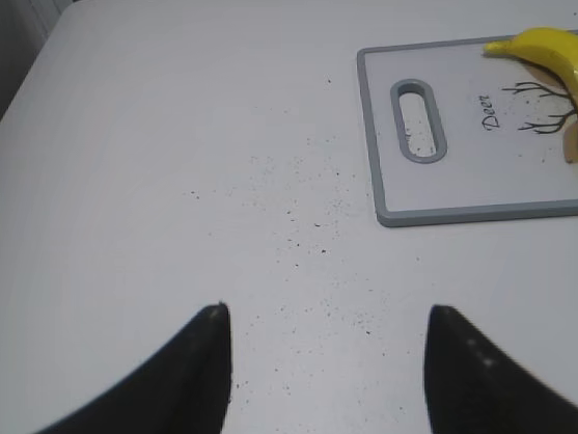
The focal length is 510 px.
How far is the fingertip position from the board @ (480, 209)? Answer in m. 0.296 metres.
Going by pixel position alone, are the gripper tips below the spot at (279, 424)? No.
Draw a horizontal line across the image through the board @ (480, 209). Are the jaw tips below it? Yes.
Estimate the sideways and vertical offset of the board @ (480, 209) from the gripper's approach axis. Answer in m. Right 0.121 metres, down 0.069 metres.
